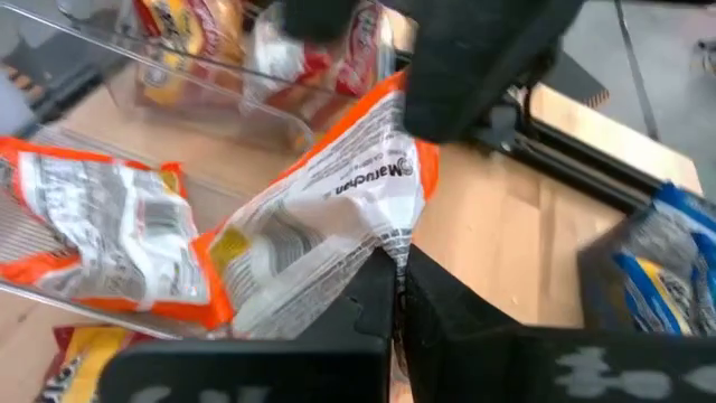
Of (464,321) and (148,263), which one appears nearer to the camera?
(464,321)

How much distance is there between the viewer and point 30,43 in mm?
265

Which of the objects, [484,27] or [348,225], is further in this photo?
[348,225]

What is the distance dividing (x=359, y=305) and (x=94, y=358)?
9.02 inches

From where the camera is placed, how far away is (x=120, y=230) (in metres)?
0.225

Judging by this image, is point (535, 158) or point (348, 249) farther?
point (535, 158)

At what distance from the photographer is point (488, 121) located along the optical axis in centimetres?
43.4

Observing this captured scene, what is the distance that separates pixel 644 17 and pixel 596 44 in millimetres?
1045

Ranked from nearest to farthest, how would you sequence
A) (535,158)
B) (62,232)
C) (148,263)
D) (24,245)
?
1. (62,232)
2. (148,263)
3. (24,245)
4. (535,158)

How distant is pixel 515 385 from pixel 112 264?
23.2cm

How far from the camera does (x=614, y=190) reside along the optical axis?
0.459 m

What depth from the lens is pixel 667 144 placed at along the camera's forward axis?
7.415 feet

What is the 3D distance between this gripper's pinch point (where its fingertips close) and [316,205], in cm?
3.1

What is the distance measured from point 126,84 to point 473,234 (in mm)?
356

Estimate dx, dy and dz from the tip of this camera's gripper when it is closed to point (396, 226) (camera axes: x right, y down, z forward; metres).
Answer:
(0.000, -0.011, -0.011)

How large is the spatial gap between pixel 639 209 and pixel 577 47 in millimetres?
2819

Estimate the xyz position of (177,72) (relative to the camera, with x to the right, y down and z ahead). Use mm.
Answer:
(-151, -107, 304)

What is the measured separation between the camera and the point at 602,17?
2.992 metres

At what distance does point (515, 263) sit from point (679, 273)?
0.425ft

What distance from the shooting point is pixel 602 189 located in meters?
0.456

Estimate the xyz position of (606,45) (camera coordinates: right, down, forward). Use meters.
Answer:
(1.912, -1.174, 2.743)

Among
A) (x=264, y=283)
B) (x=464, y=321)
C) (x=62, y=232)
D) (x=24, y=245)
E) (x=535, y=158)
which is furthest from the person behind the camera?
(x=535, y=158)

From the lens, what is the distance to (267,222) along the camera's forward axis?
141 mm

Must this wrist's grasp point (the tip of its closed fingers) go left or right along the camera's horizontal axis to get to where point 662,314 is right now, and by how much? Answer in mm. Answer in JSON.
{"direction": "right", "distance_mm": 228}

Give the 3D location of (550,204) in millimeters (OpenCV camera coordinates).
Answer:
(234, 6, 436)

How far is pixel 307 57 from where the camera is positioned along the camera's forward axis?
0.286m

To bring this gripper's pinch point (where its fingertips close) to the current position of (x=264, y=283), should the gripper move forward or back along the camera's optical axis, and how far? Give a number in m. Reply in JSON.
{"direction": "forward", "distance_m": 0.031}
